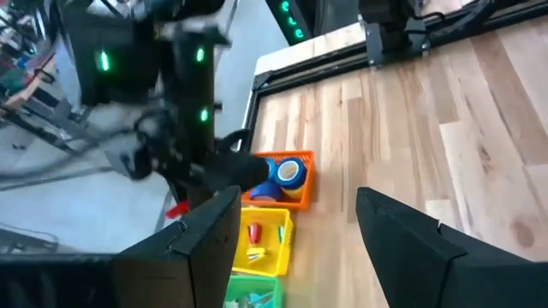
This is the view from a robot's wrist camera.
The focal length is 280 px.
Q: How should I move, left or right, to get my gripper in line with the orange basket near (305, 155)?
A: right
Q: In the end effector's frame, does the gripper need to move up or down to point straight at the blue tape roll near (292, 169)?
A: down
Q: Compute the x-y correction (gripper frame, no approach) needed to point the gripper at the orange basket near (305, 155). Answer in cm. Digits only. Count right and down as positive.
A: 4.6, 12.8
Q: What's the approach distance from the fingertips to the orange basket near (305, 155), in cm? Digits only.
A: 41.5
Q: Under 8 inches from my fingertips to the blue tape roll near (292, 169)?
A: no
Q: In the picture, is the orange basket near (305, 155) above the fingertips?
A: yes
